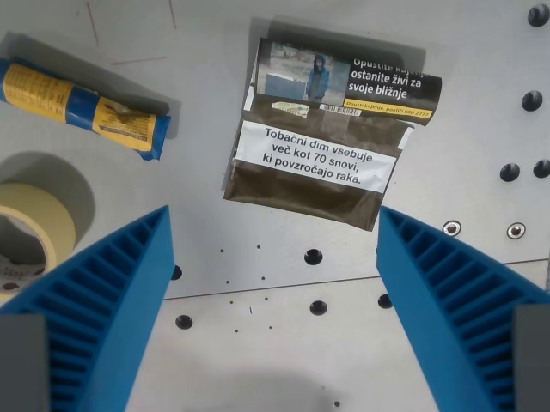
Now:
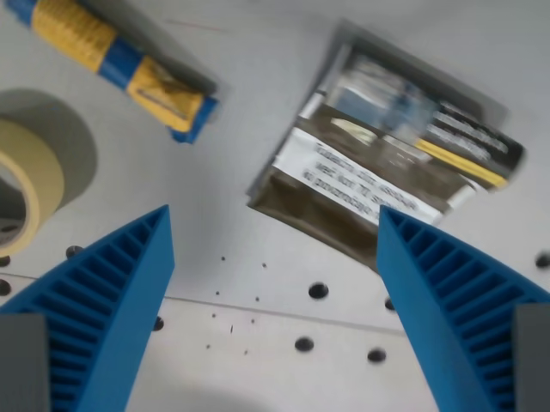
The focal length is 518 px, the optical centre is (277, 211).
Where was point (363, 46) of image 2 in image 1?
[276, 35]
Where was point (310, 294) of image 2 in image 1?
[307, 262]
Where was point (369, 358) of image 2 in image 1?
[380, 304]
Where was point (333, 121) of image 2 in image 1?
[273, 106]
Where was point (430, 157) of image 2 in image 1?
[362, 111]
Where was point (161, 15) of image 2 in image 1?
[105, 61]
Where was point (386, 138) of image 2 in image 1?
[321, 107]
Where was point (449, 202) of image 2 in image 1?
[397, 146]
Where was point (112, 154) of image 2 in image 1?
[102, 186]
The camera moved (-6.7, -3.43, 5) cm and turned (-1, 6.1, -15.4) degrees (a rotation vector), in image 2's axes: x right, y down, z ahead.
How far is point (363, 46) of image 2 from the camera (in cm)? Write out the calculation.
In image 1: (276, 35)
Lens distortion: small
Without the rotation = (276, 35) rotated by (1, -6.1, 15.4) degrees = (270, 23)
Parallax in x = 270 - 363 = -93 px
Pixels from centre = 270 - 277 = -7 px
Depth = (focal length · move right - pixels from centre · move ahead) / parallax = (518 · (-6.7) - (-7) · 5) / (-93) = (-3470.6 - (-35)) / (-93) = -3435.6 / (-93) = 36.9 cm
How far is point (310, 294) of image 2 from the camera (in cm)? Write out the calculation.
In image 1: (307, 262)
Lens distortion: small
Without the rotation = (307, 262) rotated by (1, -6.1, 15.4) degrees = (239, 252)
Parallax in x = 239 - 310 = -71 px
Pixels from centre = 239 - 277 = -38 px
Depth = (focal length · move right - pixels from centre · move ahead) / parallax = (518 · (-6.7) - (-38) · 5) / (-71) = (-3470.6 - (-190)) / (-71) = -3280.6 / (-71) = 46.2 cm
